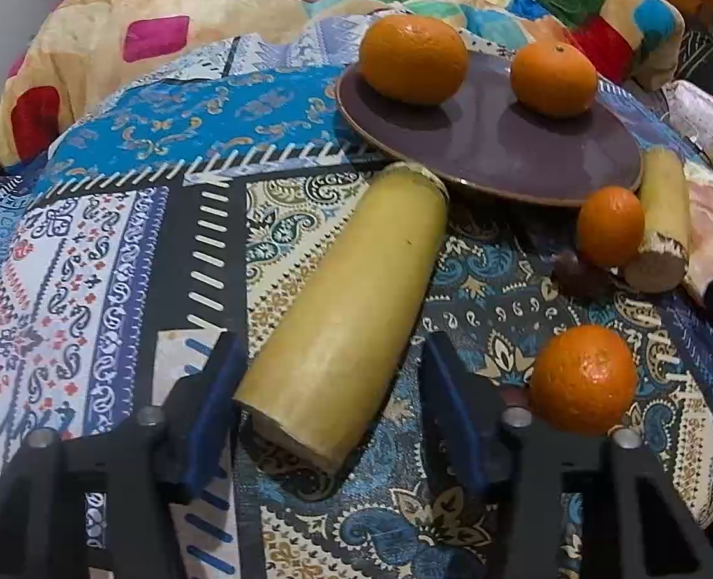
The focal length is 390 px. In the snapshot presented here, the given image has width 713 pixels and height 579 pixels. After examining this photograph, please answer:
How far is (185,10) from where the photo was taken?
39.9 centimetres

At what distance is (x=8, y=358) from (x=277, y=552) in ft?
0.413

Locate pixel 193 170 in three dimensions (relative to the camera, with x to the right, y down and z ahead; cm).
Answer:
(-8.4, -6.0, 18.2)

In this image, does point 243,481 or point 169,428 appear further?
point 243,481

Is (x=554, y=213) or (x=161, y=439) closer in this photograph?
(x=161, y=439)

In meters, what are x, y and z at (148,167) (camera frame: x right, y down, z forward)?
(-0.112, -0.064, 0.183)

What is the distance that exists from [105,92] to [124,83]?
0.037 metres

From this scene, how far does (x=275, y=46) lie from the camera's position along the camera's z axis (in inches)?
15.59

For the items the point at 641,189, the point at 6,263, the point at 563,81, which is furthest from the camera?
the point at 563,81

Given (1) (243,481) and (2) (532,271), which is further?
(2) (532,271)

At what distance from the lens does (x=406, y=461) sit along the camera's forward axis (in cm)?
10.9

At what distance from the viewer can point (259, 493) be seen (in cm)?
10.0

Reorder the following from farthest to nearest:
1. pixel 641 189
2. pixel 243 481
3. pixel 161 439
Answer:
pixel 641 189
pixel 243 481
pixel 161 439

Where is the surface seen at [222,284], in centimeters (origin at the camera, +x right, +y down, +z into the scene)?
(-5.1, -0.1, 14.2)

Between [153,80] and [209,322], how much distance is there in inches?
13.10

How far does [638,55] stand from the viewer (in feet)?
1.525

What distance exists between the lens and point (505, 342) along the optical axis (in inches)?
5.29

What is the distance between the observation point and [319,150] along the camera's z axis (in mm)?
192

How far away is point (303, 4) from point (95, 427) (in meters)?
0.558

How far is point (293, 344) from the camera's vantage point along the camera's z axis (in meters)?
0.098

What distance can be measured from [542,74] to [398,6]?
423mm

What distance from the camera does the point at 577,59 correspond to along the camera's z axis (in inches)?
7.66

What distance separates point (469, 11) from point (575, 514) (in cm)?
65.7
